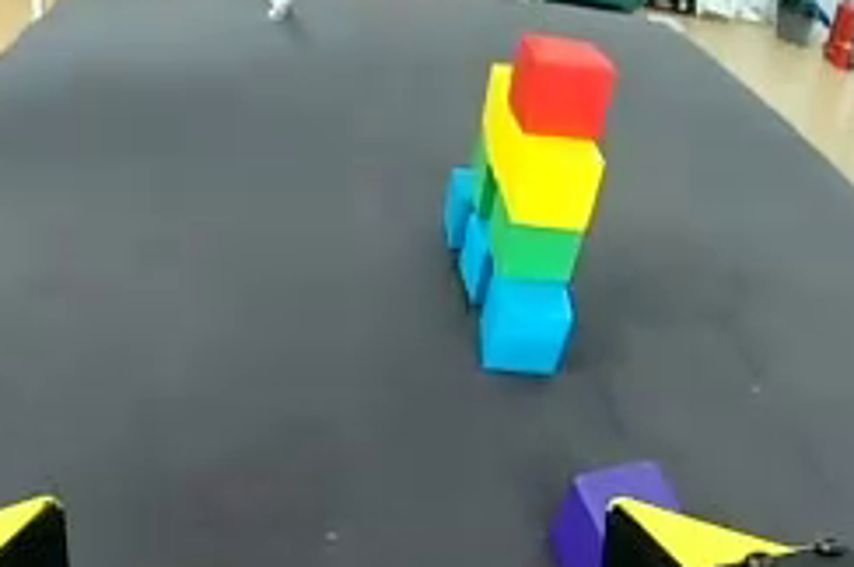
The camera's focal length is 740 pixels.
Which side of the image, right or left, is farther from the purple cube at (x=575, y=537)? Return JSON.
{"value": "left"}
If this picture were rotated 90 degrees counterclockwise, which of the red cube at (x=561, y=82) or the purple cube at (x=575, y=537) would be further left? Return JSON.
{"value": "the red cube"}
